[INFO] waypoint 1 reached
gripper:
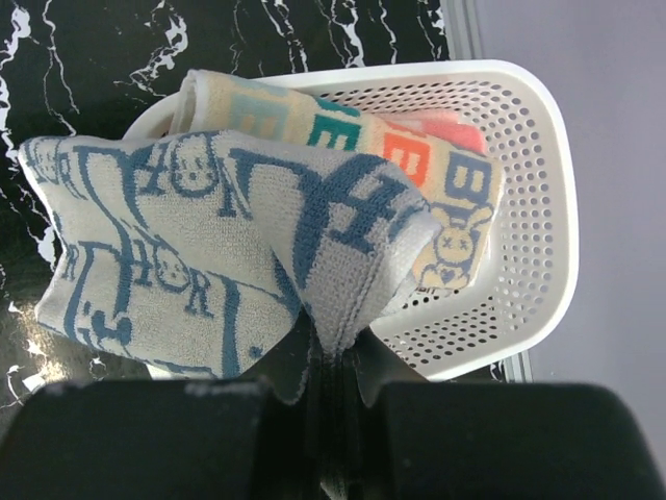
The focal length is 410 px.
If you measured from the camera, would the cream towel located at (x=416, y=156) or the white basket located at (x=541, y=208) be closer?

The cream towel is nearer the lens.

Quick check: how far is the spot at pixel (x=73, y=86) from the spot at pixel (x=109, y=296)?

Around 18.5 cm.

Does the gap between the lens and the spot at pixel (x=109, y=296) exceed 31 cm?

No.

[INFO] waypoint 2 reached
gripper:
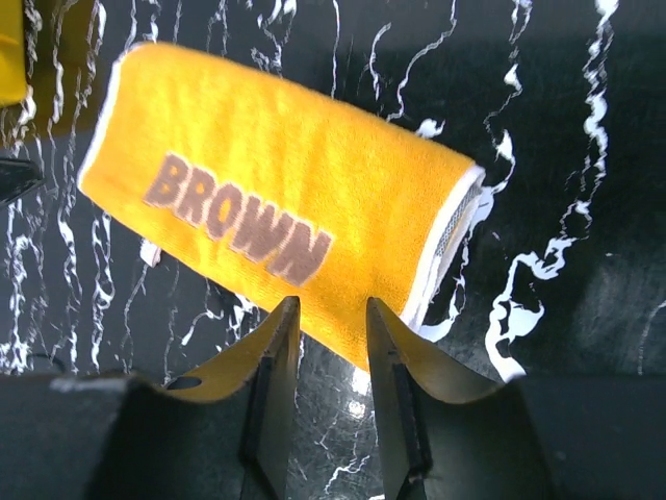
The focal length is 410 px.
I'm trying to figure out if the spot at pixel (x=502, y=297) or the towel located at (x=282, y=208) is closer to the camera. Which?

The spot at pixel (x=502, y=297), it seems.

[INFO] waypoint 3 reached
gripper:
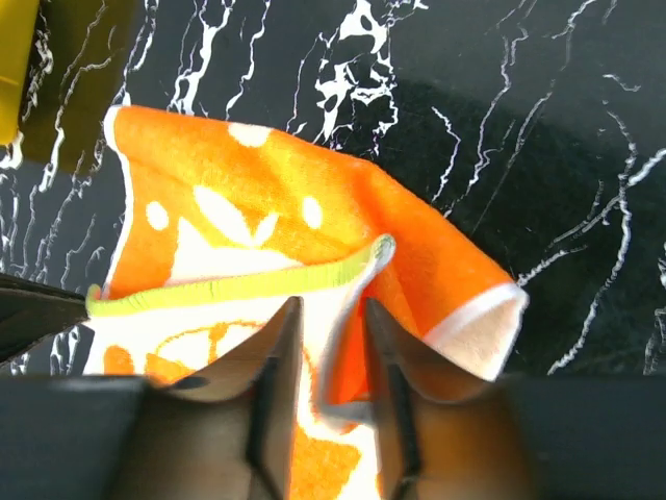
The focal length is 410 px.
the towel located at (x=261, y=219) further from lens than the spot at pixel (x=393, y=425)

Yes.

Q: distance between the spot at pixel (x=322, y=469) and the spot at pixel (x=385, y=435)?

Somewhere around 13.3 cm.

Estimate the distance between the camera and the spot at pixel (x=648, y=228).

Close to 15.6 cm.

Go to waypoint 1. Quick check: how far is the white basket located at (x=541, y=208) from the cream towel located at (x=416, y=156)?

My estimate is 14.4 cm.

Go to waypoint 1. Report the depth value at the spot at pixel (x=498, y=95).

I'd estimate 34.3 cm.

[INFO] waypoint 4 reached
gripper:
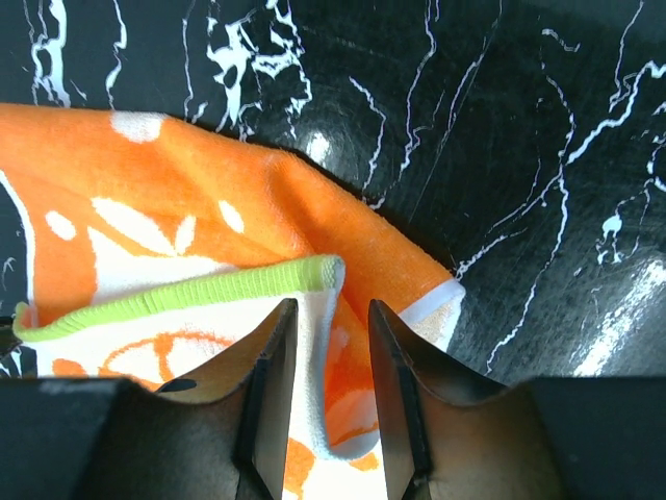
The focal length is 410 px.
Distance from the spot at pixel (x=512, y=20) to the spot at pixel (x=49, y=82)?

21.8 cm or so.

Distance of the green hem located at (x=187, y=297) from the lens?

It's 19.8 cm away.

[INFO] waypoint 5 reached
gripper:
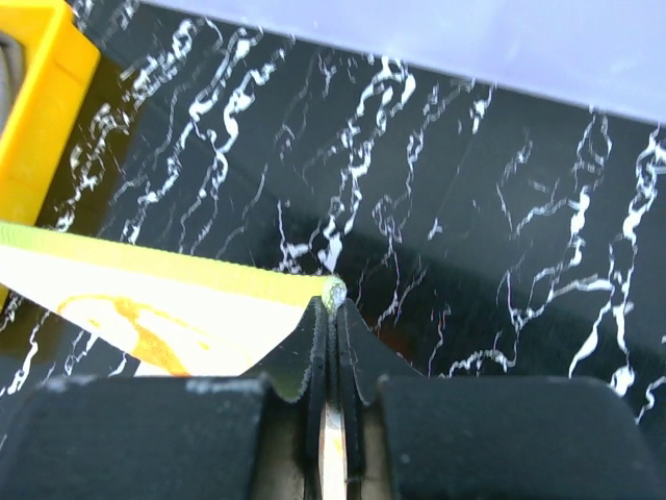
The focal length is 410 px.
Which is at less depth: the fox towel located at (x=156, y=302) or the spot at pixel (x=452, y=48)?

It looks like the fox towel located at (x=156, y=302) is nearer.

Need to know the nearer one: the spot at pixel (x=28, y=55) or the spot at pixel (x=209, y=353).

The spot at pixel (x=209, y=353), it seems.

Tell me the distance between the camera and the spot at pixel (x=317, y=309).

Approximately 13.2 cm.

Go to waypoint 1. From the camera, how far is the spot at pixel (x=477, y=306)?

Approximately 40.9 cm.

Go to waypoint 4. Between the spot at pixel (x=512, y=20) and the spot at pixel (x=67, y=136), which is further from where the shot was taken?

The farther one is the spot at pixel (x=67, y=136).

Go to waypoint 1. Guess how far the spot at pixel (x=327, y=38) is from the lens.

36.1 cm or so.

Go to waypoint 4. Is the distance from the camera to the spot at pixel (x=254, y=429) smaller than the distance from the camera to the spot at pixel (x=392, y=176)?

Yes.

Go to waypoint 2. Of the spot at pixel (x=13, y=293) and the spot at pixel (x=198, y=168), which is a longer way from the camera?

The spot at pixel (x=13, y=293) is farther.

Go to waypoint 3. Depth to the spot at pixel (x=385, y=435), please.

Around 9.5 cm.

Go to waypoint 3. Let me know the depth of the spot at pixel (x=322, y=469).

Looks like 20.8 cm.

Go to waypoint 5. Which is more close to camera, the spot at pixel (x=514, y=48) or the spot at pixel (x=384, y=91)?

Should be the spot at pixel (x=514, y=48).

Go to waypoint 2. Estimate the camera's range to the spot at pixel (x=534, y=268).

Approximately 19.7 cm.

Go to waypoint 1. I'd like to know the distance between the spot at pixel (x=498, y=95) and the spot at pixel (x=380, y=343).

Looks like 31.6 cm.

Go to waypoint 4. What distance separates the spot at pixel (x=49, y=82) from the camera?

20.6 cm or so.

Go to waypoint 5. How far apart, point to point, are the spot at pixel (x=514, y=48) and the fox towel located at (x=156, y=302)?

Close to 29.4 cm.

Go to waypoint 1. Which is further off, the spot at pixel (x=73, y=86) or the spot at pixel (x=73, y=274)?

The spot at pixel (x=73, y=86), I'd say.

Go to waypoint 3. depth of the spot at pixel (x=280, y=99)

About 22.6 cm from the camera.

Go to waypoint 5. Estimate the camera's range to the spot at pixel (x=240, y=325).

Close to 17.6 cm.

